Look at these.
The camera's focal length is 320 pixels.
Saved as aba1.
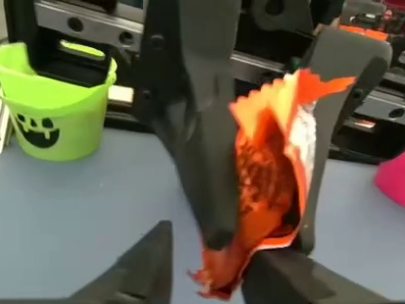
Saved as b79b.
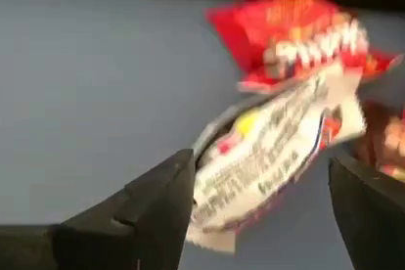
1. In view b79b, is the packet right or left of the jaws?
right
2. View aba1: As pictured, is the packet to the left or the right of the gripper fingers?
right
